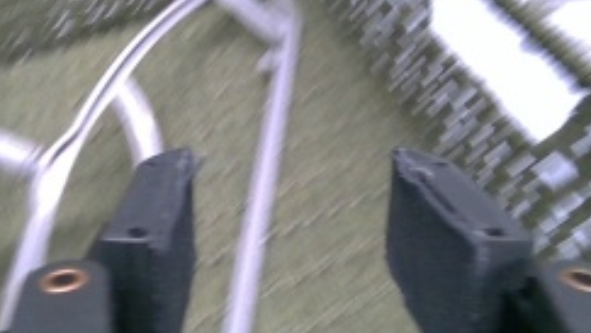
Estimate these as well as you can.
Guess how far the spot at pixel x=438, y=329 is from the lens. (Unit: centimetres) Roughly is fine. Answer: 9 centimetres
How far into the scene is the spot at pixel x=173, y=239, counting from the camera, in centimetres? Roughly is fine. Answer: 8 centimetres
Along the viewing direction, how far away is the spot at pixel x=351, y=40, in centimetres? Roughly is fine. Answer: 33 centimetres
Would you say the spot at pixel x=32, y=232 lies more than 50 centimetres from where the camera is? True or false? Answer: false
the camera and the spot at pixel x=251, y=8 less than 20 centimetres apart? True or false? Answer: false
